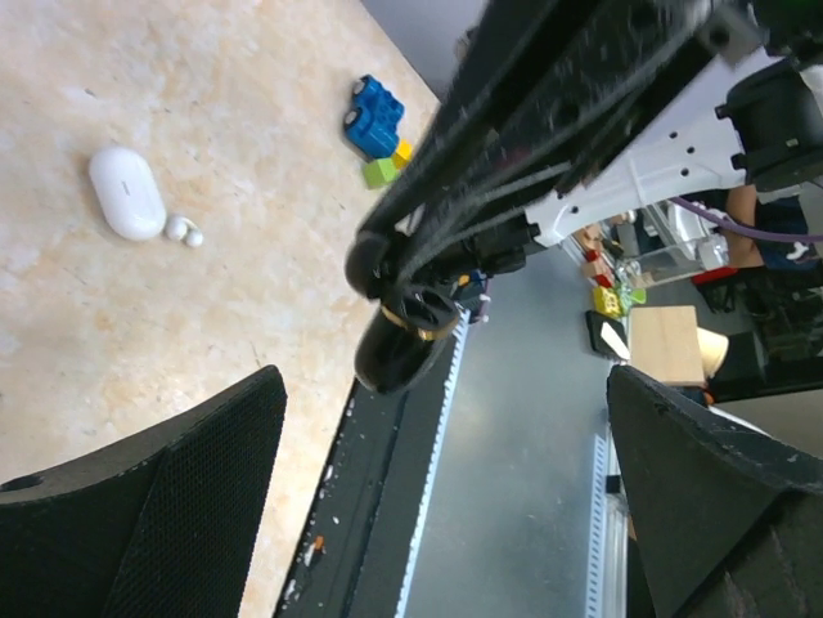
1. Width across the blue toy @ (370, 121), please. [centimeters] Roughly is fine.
5 centimeters
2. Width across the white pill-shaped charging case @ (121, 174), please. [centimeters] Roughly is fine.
4 centimeters
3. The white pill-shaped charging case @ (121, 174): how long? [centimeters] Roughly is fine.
7 centimeters
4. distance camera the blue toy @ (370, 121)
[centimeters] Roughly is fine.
59 centimeters
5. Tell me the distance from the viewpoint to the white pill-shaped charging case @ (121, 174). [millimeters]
378 millimeters
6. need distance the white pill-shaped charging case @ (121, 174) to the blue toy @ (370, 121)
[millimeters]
281 millimeters
